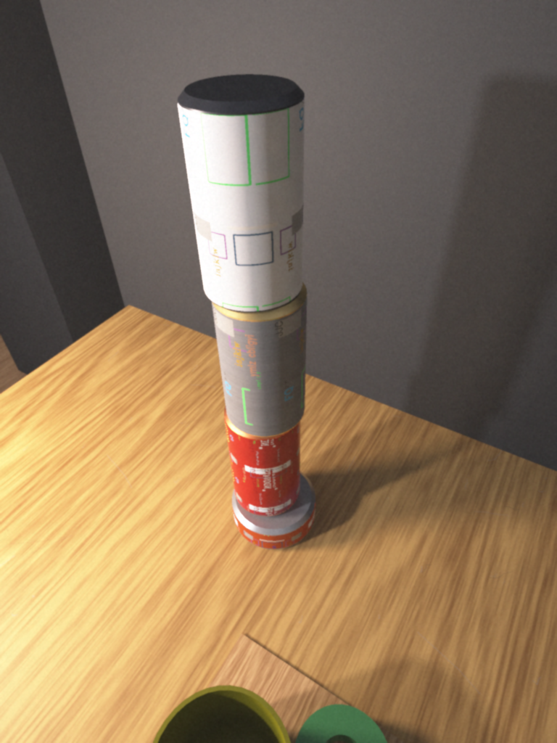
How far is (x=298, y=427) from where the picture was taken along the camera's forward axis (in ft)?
1.388

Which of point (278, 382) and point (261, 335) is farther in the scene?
point (278, 382)

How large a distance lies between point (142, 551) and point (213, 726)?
172 millimetres

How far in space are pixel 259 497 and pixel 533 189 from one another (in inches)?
13.85

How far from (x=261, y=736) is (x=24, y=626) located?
231 mm

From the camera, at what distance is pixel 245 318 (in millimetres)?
317

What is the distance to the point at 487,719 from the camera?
0.385m

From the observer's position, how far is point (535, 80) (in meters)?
0.360

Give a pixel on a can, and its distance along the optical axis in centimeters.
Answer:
(246, 187), 25.6 centimeters

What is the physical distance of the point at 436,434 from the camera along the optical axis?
599mm

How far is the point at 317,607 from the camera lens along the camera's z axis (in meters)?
0.451

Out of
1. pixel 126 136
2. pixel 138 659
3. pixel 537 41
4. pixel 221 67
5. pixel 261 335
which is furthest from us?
pixel 126 136

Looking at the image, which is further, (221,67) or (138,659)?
(221,67)

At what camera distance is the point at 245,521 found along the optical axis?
0.480 metres

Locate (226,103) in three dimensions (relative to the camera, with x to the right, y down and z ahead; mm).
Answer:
(-24, -127, 233)

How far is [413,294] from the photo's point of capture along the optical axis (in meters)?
0.520

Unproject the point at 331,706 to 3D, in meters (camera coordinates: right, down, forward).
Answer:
(0.040, 0.254, 0.375)

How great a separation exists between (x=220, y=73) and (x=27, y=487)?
485 mm
